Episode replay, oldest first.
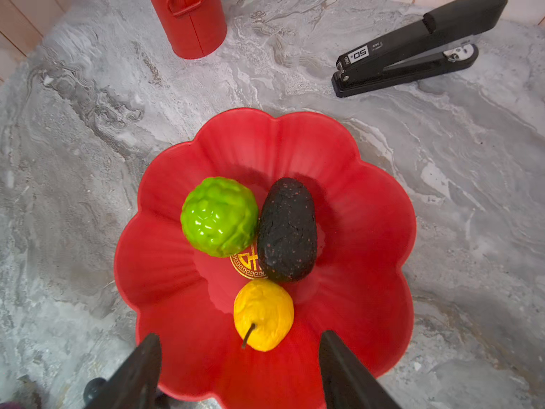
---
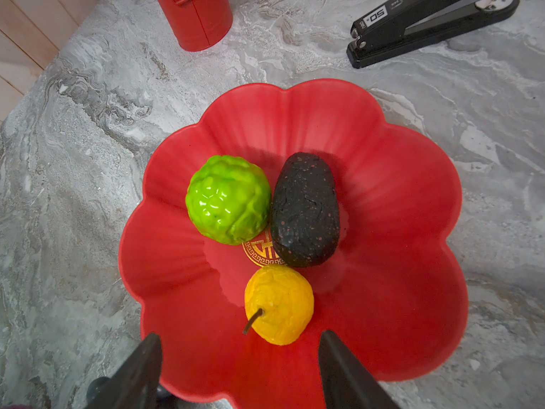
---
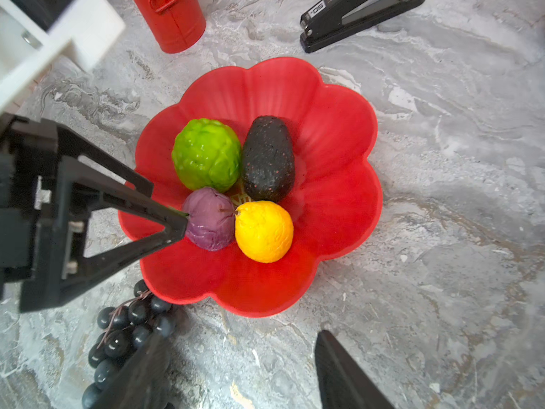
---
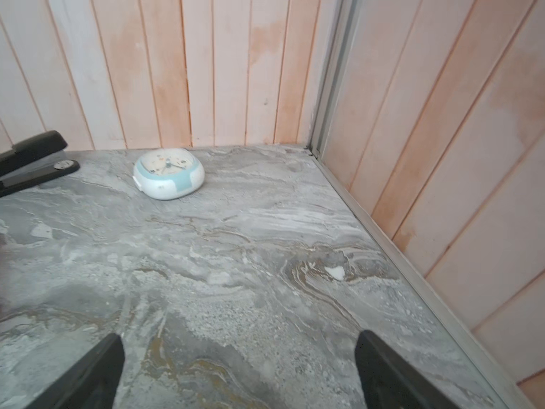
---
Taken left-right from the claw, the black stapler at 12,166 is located 12.8 in to the left.
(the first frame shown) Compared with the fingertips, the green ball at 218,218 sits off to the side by 0.5 in to the left.
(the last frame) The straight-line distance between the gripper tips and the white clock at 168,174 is 11.0 in.
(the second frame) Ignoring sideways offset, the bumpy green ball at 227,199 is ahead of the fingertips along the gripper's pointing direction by 3.9 in.
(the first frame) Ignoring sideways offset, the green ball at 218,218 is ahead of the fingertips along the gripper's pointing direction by 4.3 in.
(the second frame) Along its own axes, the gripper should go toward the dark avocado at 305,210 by 1.9 in to the right and 0.4 in up.
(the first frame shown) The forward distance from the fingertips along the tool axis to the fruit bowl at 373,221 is 4.6 in.
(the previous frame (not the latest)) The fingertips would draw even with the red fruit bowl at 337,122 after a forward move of 7.0 in.
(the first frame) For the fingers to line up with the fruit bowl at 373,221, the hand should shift 4.7 in to the right.
